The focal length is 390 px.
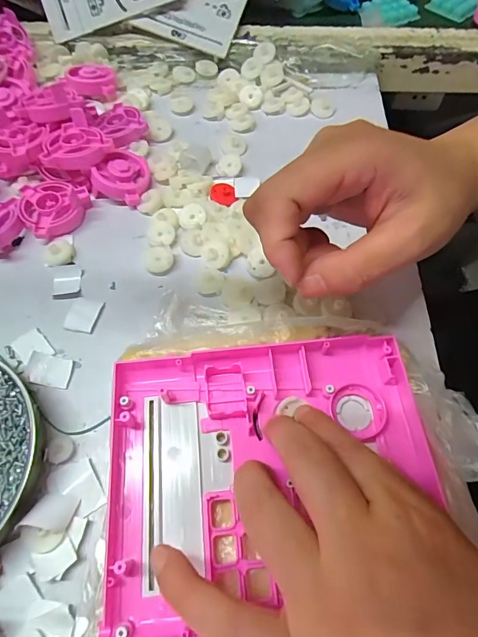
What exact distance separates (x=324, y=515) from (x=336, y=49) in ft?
1.480

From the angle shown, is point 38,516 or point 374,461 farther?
point 38,516

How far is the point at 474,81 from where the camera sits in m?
0.443

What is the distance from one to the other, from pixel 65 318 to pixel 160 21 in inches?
13.47

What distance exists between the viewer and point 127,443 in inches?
8.36

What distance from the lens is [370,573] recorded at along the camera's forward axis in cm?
13.1

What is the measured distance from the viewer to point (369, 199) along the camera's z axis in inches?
7.04

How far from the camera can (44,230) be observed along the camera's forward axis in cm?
30.7

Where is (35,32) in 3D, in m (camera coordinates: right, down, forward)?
(-0.219, -0.308, 0.423)

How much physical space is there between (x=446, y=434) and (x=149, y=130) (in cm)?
34.1

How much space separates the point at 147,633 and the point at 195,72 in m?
0.466

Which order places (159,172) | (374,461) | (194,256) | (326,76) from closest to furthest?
(374,461) → (194,256) → (159,172) → (326,76)

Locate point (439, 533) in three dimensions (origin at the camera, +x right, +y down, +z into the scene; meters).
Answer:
(0.071, 0.076, 0.139)

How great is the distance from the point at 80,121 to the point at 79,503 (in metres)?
0.292

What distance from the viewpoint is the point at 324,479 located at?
0.504 ft

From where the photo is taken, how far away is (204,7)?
423mm

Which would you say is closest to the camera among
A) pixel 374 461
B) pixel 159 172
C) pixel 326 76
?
pixel 374 461

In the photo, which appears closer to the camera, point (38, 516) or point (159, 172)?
point (38, 516)

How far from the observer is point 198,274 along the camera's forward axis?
300 mm

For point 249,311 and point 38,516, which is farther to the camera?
point 249,311

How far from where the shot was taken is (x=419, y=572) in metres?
0.131

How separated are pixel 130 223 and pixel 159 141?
10.3 cm

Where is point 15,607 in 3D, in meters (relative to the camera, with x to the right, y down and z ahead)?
(-0.116, 0.150, 0.204)
